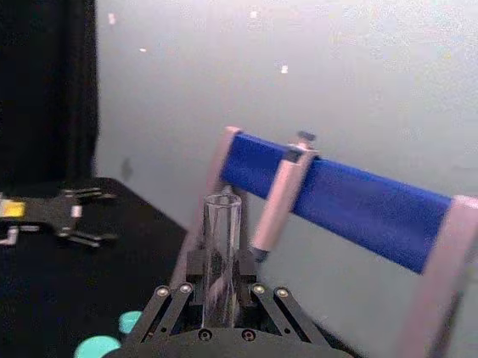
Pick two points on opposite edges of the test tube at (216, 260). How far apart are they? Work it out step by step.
Physical span ~ 1.3 cm
Edge pixels: (205, 260), (233, 260)
Span in the image = 233 - 205 = 28 px
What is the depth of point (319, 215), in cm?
34.8
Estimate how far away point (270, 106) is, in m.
0.543
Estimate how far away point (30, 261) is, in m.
0.561
